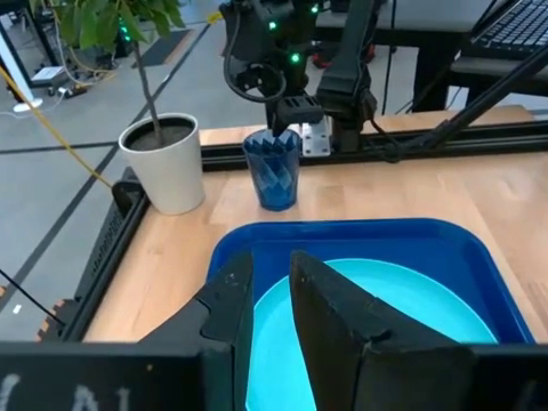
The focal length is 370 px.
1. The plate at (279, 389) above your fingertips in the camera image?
No.
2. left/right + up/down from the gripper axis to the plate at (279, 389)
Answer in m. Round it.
Shift 0.03 meters to the right and 0.24 meters down.
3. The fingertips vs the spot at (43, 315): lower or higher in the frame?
In the frame, the fingertips appear higher than the spot at (43, 315).
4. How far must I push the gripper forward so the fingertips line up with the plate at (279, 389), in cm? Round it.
The plate at (279, 389) is 19 centimeters ahead.
